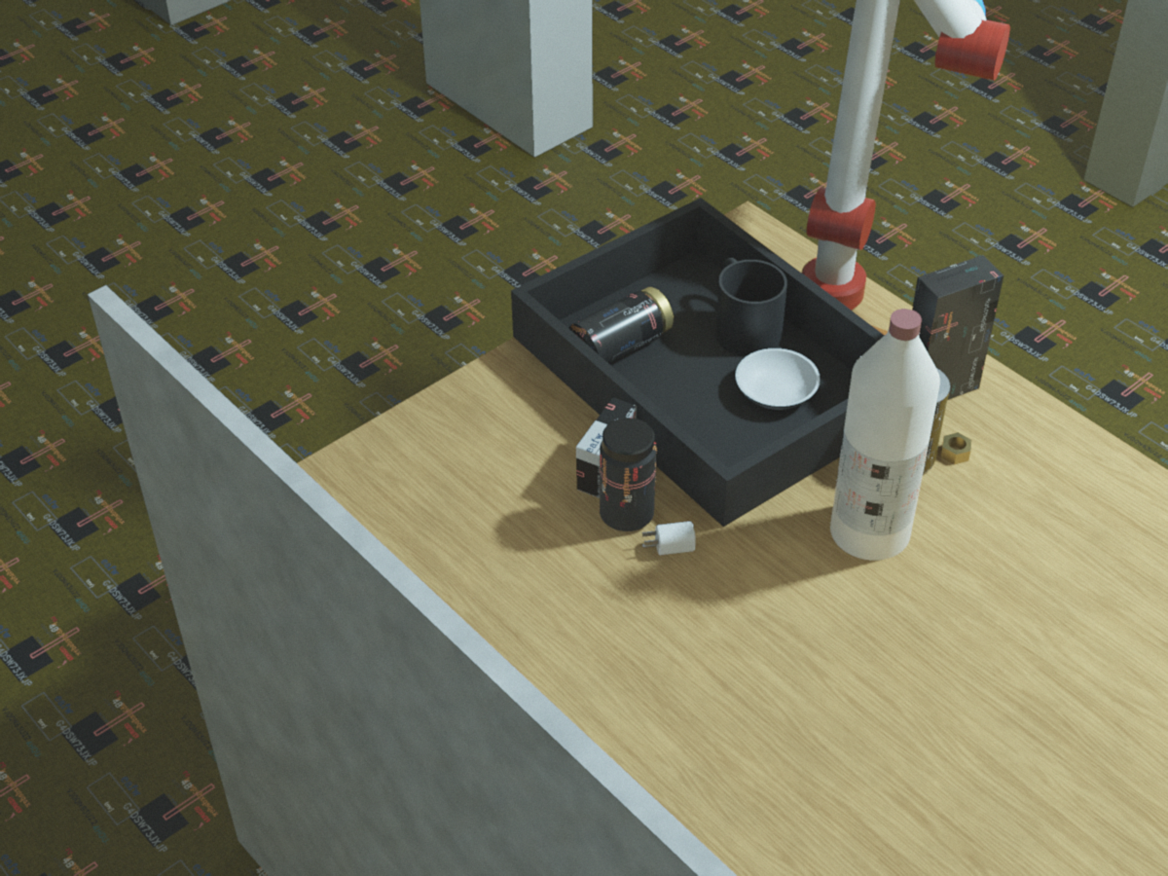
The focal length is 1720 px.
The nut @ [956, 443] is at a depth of 7 ft.
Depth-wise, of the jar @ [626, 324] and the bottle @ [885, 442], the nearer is the bottle.
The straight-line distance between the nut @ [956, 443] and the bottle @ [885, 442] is 1 ft.
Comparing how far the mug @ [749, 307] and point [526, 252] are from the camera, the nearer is the mug @ [749, 307].
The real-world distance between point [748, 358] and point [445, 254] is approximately 4 ft.
